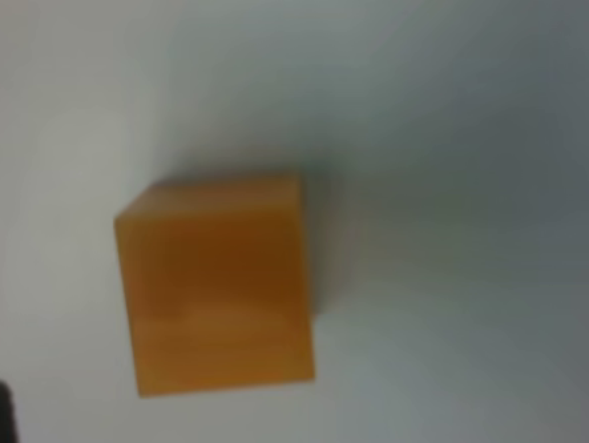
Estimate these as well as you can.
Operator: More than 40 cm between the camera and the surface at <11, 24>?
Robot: No.
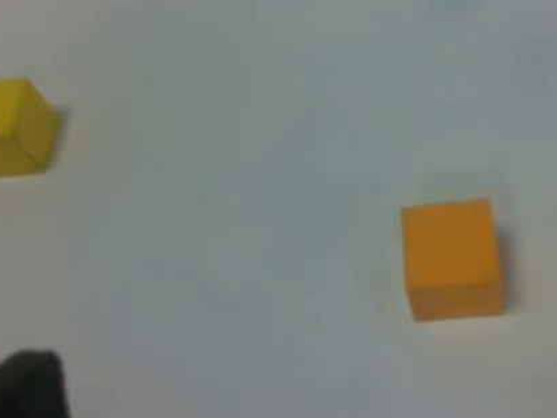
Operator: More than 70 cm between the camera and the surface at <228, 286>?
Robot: No.
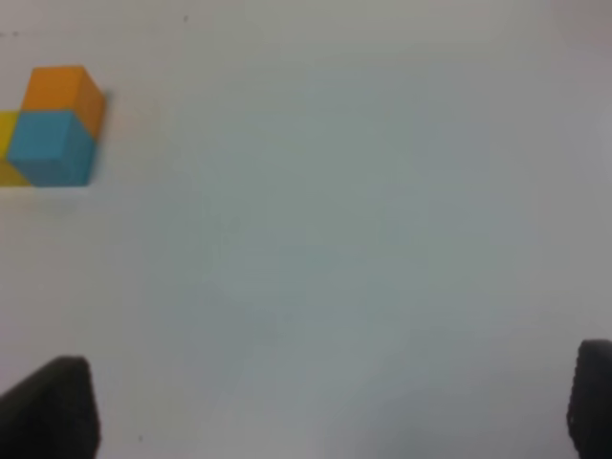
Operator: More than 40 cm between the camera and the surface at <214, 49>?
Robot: Yes.
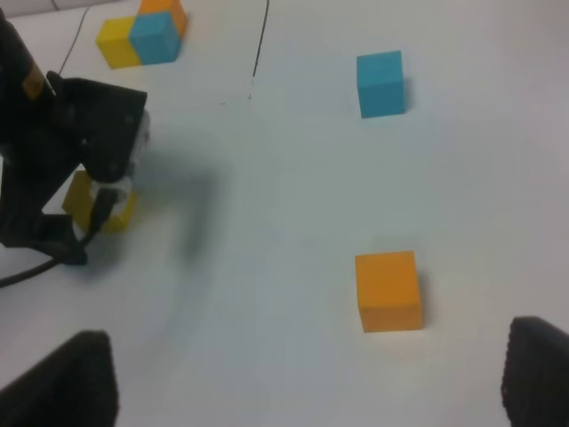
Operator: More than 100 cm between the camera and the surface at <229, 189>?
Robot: No.
